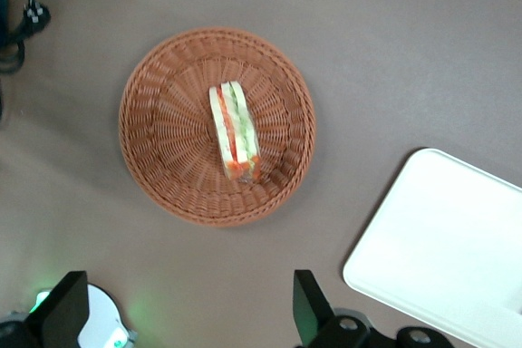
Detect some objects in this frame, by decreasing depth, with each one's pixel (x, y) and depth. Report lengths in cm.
brown wicker basket: [169, 143]; 57.2 cm
wrapped sandwich: [236, 136]; 46.1 cm

